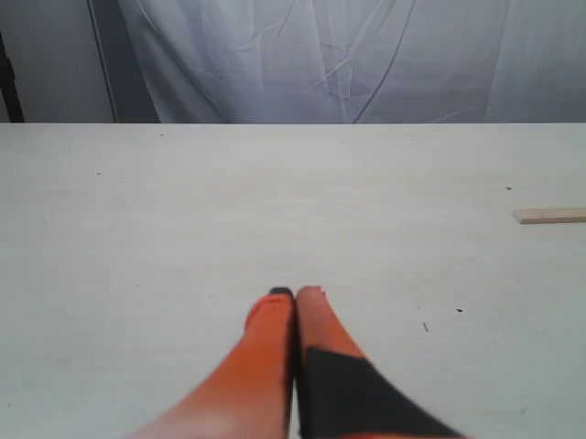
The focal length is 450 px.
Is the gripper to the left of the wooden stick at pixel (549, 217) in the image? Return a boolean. true
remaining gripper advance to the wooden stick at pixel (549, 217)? About 332mm, forward only.
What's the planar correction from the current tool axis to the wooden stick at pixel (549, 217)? It's 264mm to the right and 110mm down.
